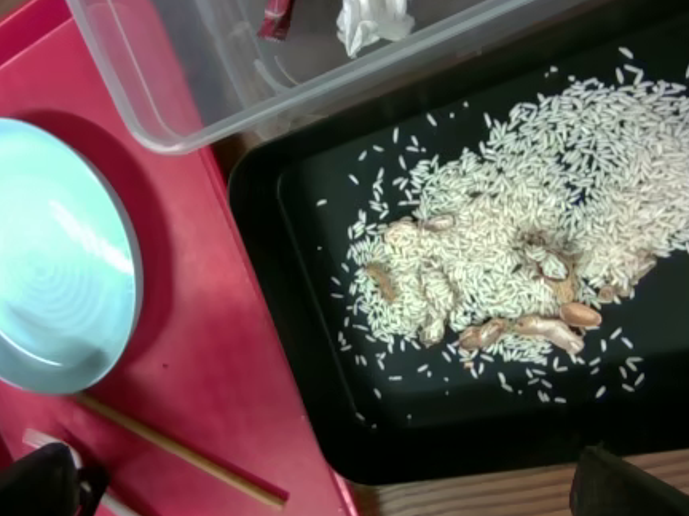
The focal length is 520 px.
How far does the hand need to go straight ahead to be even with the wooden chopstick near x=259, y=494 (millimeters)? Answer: 184 mm
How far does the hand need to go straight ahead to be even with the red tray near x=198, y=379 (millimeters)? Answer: 210 mm
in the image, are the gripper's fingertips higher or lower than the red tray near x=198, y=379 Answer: lower
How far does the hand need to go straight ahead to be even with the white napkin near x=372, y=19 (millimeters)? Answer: 180 mm
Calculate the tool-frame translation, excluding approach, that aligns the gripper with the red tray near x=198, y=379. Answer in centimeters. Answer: left: 8.4 cm / down: 12.9 cm
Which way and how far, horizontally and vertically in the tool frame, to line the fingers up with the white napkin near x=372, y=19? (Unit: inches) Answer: right: 0.8 in / up: 3.2 in
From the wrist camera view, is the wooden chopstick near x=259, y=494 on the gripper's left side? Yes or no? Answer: yes
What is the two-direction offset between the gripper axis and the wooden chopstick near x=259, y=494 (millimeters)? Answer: left: 45 mm / down: 204 mm
